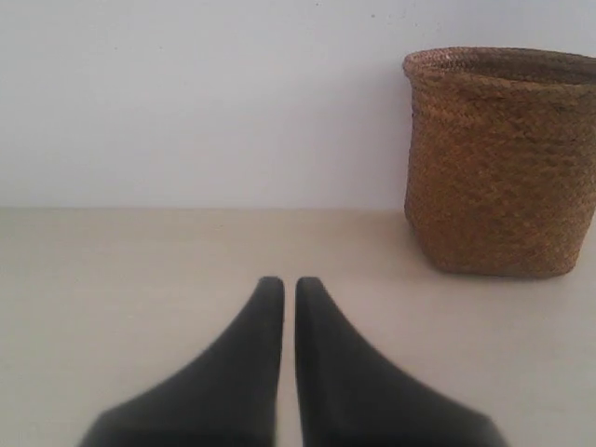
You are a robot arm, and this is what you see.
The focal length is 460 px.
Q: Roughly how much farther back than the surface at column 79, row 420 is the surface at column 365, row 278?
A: 17.6 centimetres.
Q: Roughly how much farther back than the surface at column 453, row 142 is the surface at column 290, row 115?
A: 16.8 centimetres.
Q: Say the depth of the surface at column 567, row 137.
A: 41.9 centimetres.
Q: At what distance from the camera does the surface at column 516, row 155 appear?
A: 43.6 centimetres.
